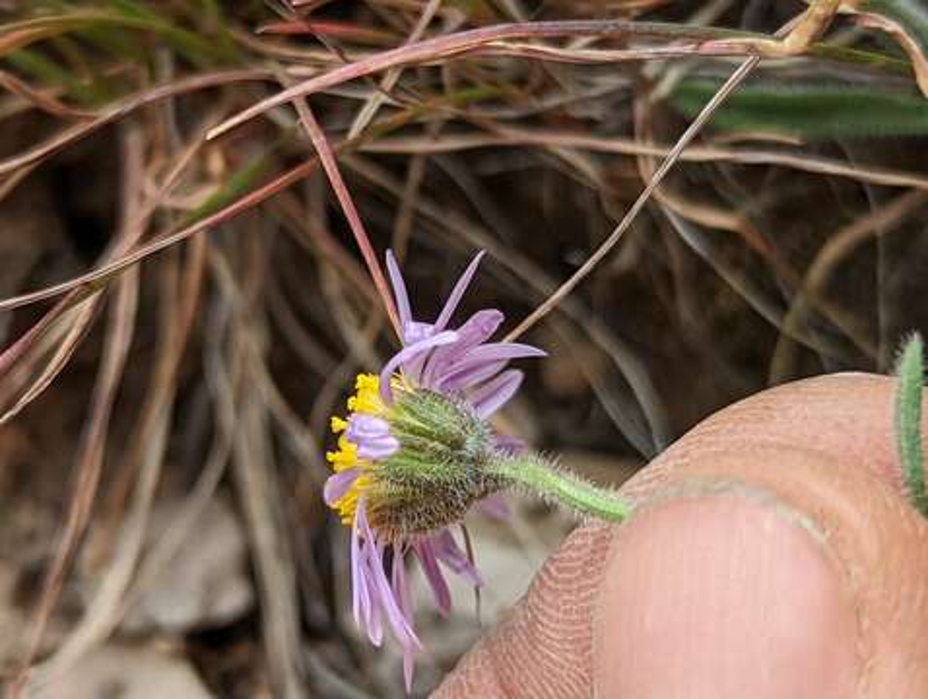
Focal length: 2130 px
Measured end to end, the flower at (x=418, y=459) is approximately 2.3cm.
